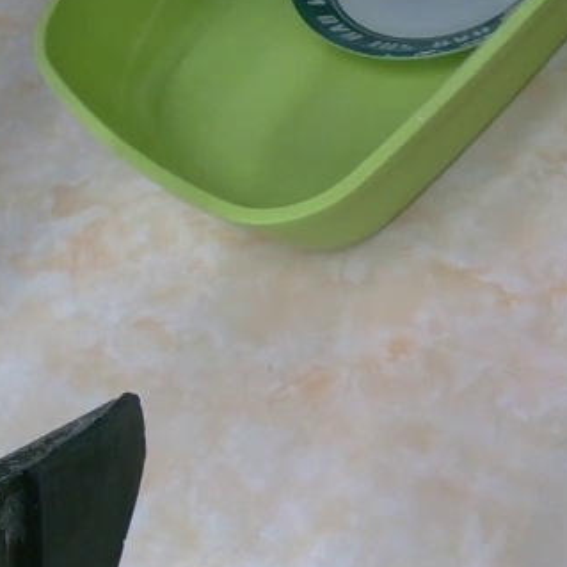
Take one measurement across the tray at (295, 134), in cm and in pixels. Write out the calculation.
Real size ≈ 29.1 cm
Edges: (42, 70), (544, 60)
Size in pixels = √((544 - 42)² + (70 - 60)²) = 502 px
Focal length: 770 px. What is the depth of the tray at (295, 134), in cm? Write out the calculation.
Depth = focal length · real size / size in pixels = 770 · 29.1 / 502 = 44.6 cm
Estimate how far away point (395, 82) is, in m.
0.473
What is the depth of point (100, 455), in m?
0.124
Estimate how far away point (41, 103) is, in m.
0.560
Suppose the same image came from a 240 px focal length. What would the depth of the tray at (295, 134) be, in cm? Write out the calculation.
Depth = focal length · real size / size in pixels = 240 · 29.1 / 502 = 13.9 cm
